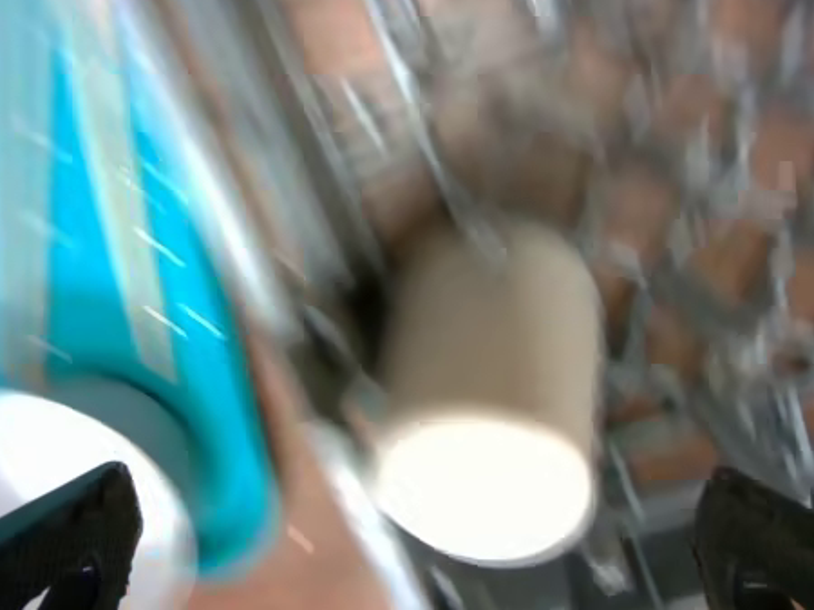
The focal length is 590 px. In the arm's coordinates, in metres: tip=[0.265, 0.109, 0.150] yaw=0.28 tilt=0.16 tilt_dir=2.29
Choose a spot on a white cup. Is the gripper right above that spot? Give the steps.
White cup: at (494, 409)
Spot straight below the gripper: (436, 318)
Gap right in the image ≈ 0.015 m
Gap up in the image ≈ -0.009 m
Image right, in the arm's axes = (cos(yaw), sin(yaw)) = (cos(0.28), sin(0.28)) = (0.961, 0.276)
Image up, in the arm's axes = (-sin(yaw), cos(yaw)) = (-0.276, 0.961)
Move = gap right · image right + gap up · image up = 0.015 · (0.961, 0.276) + (-0.009) · (-0.276, 0.961) = (0.017, -0.005) m
Goal = tip + move = (0.265, 0.109) + (0.017, -0.005) = (0.282, 0.104) m
Length of the move = √(0.017² + (-0.005)²) = 0.018 m
Lined up (within 0.02 m)? 0.018 < 0.02, so yes
